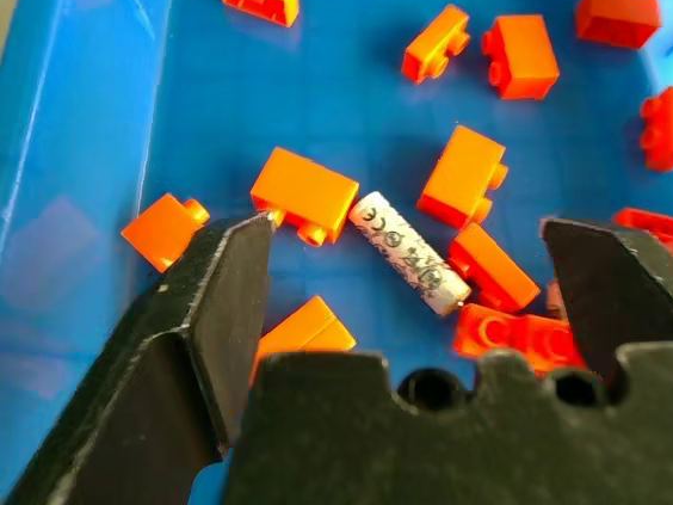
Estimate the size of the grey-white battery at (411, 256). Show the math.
Actual size: about 4.7 cm
Endpoints: (359, 201), (457, 305)
Size in pixels = sqrt((457 - 359)^2 + (305 - 201)^2) = 143 px
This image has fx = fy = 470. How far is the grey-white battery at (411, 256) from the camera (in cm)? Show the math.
Depth = focal length * actual size / size in pixels = 470 * 4.7 / 143 = 15.4 cm
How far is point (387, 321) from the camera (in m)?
0.156
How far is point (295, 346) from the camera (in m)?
0.138
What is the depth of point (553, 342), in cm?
14.0
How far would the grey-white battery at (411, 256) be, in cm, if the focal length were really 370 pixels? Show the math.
Depth = focal length * actual size / size in pixels = 370 * 4.7 / 143 = 12.2 cm
